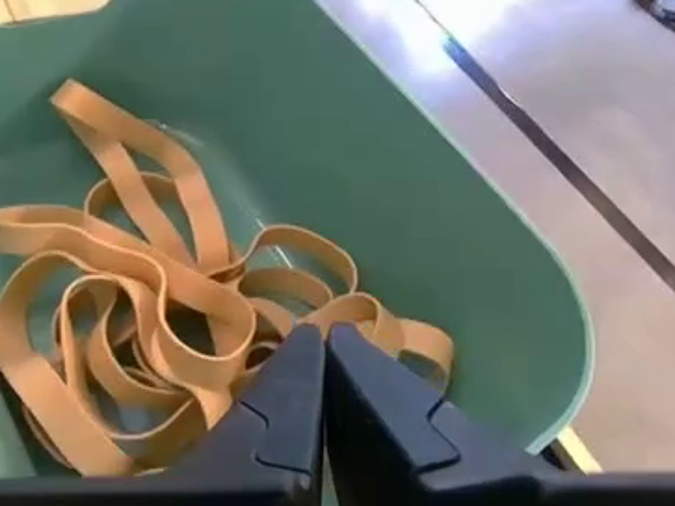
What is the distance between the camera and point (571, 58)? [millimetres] About 2226 mm.
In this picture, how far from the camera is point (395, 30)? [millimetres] About 2075 mm.
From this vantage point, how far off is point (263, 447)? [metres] About 0.062 m.
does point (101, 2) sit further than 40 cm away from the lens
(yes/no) No.
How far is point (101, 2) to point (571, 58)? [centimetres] About 222.4 cm.
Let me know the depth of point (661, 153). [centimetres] About 201.6 cm.
